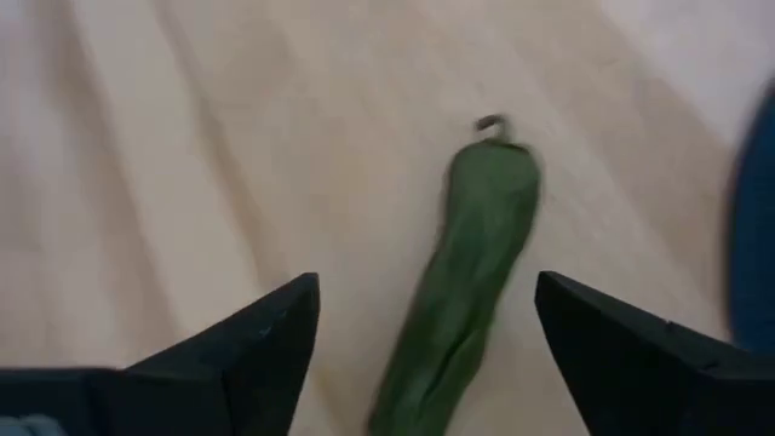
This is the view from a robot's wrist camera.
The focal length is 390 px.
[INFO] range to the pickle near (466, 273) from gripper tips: 2.4 centimeters.
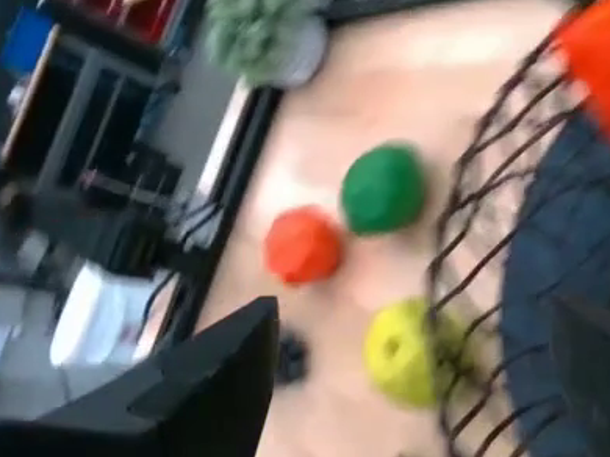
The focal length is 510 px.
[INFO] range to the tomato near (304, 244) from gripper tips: 36.7 centimeters.
